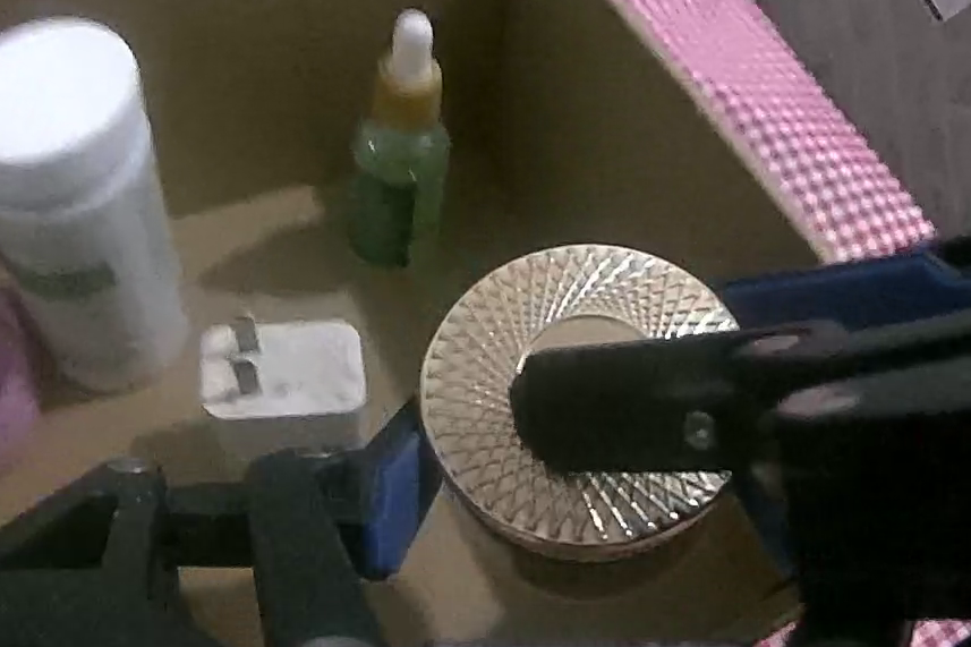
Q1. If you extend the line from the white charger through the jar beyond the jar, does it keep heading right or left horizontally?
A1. Right.

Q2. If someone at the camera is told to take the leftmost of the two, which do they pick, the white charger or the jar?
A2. The white charger.

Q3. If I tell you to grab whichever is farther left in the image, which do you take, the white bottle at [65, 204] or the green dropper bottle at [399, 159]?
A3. The white bottle.

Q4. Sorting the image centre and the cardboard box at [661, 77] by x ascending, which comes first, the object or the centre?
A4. The centre.

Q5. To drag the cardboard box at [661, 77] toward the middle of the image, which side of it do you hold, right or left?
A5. Left.

